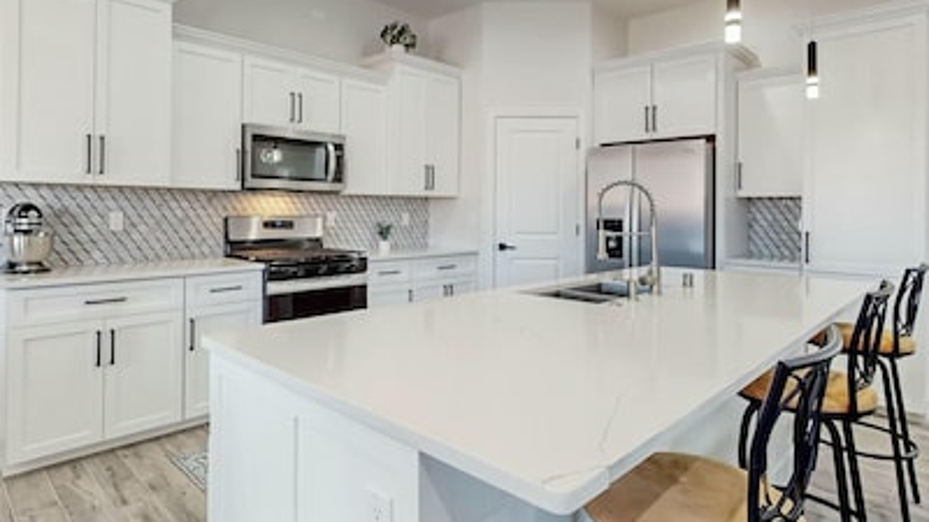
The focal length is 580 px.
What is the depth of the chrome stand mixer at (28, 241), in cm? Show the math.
Opposite edges: (28, 201), (28, 273)
True size: about 35.4 cm
Size in pixels = 273 - 201 = 72 px
Depth = focal length * true size / size in pixels = 580 * 35.4 / 72 = 285.2 cm
